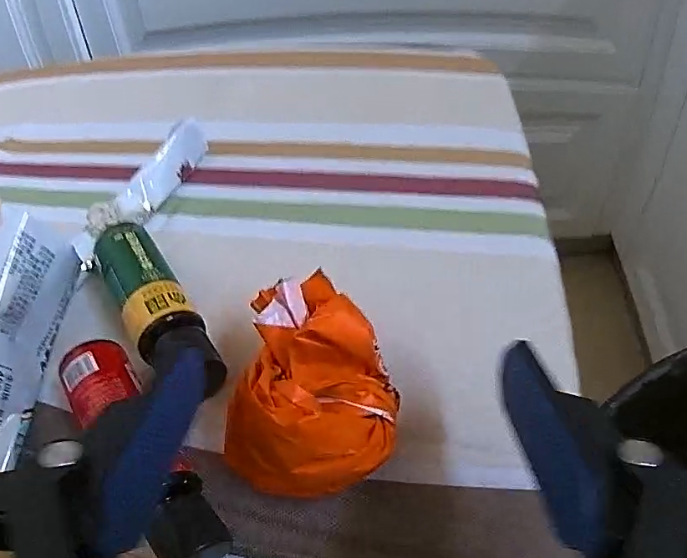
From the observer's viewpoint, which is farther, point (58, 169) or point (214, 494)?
point (58, 169)

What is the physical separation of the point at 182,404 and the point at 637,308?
83.6 centimetres

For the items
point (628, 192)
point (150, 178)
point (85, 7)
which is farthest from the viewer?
point (628, 192)

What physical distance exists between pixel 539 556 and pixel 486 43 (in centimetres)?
60.8

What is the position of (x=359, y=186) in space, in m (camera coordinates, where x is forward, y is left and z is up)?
(0.207, -0.007, 0.037)

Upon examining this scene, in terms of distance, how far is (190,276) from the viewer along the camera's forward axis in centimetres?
18.3

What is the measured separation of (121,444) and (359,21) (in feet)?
1.957

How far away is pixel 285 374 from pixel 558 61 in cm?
63.7

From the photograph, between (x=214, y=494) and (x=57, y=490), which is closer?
(x=57, y=490)

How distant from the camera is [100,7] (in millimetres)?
548

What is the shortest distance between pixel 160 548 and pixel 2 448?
6.5 centimetres

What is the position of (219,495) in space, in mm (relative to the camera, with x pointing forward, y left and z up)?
(131, 34, -60)

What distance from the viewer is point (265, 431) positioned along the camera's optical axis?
0.110 metres

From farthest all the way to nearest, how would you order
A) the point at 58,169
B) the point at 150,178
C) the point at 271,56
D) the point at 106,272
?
the point at 271,56 → the point at 58,169 → the point at 150,178 → the point at 106,272

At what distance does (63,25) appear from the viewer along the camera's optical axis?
55.5 cm

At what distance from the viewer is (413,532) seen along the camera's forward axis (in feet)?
0.397

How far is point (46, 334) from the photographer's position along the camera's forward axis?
154 mm

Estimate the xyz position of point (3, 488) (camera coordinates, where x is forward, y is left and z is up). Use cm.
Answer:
(6.6, 5.5, -3.6)

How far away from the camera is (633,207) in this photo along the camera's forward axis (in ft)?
2.404

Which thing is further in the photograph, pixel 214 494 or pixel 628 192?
pixel 628 192

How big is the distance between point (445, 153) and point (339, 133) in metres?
0.050

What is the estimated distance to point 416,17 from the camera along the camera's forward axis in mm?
558

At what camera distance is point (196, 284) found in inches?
7.09
